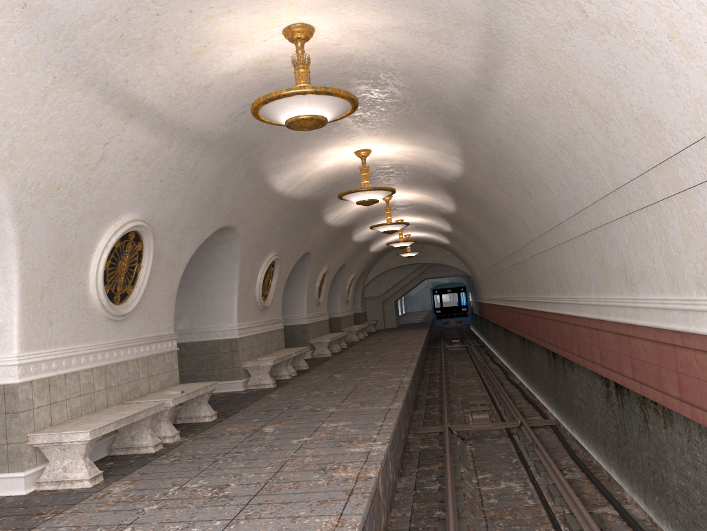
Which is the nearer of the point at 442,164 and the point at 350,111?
the point at 350,111

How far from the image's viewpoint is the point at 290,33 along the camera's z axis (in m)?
5.68

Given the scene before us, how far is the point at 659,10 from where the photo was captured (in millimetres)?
3245

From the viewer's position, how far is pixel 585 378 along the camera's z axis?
28.1 feet

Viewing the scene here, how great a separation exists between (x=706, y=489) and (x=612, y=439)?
2.76 metres

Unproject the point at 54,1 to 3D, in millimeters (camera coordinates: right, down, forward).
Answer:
(-2038, -1797, 4178)

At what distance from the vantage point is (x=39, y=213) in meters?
5.53

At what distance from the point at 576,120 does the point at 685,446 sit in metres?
2.89

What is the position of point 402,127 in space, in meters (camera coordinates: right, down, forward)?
(0.73, -2.03, 9.03)

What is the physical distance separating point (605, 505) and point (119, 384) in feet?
18.5

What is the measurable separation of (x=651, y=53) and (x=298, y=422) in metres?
5.72

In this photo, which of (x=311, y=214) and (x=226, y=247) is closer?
(x=226, y=247)

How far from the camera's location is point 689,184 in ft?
13.1

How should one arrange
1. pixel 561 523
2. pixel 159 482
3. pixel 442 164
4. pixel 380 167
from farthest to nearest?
pixel 380 167 > pixel 442 164 > pixel 561 523 > pixel 159 482

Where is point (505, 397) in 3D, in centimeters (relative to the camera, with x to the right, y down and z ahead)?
(329, 287, 1328)

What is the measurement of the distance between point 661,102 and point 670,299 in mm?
1688

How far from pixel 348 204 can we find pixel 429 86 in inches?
317

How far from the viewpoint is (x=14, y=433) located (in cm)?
544

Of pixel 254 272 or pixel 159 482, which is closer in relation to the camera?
pixel 159 482

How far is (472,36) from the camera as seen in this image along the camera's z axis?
5.23 m

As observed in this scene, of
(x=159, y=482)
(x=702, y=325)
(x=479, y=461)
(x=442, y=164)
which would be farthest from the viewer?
(x=442, y=164)

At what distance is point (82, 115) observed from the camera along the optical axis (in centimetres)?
533

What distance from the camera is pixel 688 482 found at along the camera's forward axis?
5.15m
